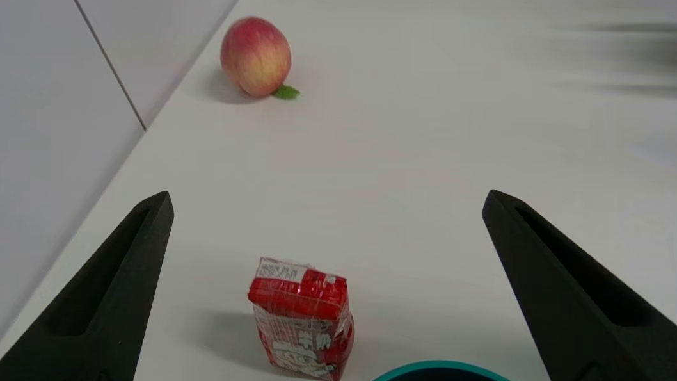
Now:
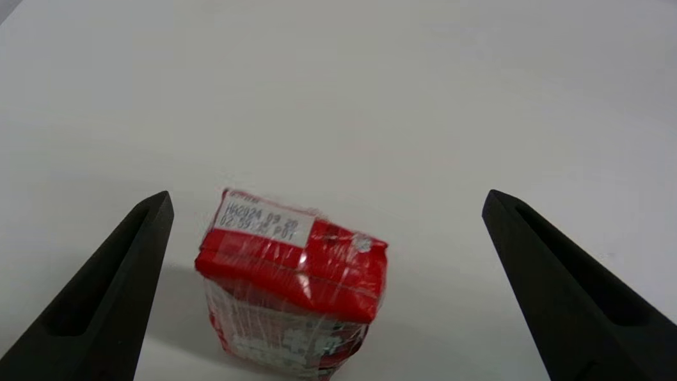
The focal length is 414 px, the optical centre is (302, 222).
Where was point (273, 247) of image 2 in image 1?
[284, 283]
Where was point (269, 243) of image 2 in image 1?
[282, 281]
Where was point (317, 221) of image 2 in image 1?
[308, 269]
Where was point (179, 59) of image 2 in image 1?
[233, 175]
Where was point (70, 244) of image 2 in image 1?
[171, 303]
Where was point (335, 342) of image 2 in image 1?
[327, 339]
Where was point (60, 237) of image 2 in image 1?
[164, 299]
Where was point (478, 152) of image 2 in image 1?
[443, 218]
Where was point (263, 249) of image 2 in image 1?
[279, 285]
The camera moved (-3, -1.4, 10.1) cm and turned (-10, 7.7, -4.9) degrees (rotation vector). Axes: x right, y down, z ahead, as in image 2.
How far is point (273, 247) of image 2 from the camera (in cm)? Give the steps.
Match in image 1: (284, 283)
Lens distortion: small
Corrected for the turn = (284, 283) rotated by (10, -7.7, 4.9) degrees = (226, 206)
Disparity in x = 226 − 273 = -47 px
Pixels from centre = 226 − 302 = -76 px
Depth = (focal length × move right − pixels from centre × move ahead) / disparity = (414 × (-3) − (-76) × 10.1) / (-47) = (-1242 − (-767.6)) / (-47) = -474.4 / (-47) = 10.1 cm
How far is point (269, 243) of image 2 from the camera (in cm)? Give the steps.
Match in image 1: (282, 281)
Lens distortion: small
Corrected for the turn = (282, 281) rotated by (10, -7.7, 4.9) degrees = (224, 204)
Disparity in x = 224 − 269 = -45 px
Pixels from centre = 224 − 302 = -78 px
Depth = (focal length × move right − pixels from centre × move ahead) / disparity = (414 × (-3) − (-78) × 10.1) / (-45) = (-1242 − (-787.8)) / (-45) = -454.2 / (-45) = 10.1 cm
